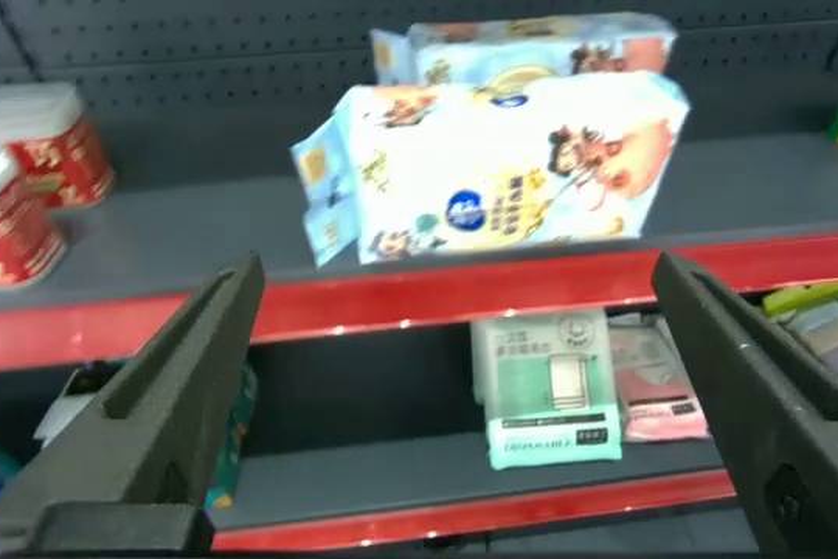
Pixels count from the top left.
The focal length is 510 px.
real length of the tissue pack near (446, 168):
226mm
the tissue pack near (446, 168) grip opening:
100mm
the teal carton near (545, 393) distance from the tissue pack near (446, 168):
428mm
